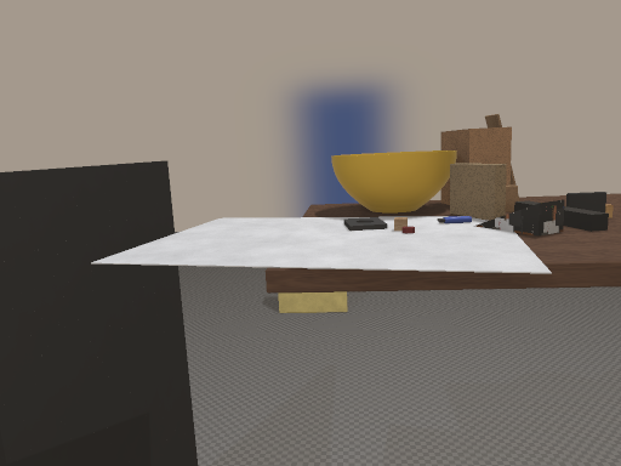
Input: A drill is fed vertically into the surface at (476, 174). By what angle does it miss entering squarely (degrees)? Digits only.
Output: 90
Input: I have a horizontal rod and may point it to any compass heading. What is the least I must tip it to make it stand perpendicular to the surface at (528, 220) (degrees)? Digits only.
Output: 0
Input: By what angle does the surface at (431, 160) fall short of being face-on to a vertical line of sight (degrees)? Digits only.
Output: 82
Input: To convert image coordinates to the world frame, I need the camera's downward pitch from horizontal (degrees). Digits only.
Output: 10
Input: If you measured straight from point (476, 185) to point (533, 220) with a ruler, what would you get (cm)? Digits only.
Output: 16.7
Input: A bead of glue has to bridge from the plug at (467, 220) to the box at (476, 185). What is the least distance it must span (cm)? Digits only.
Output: 3.0
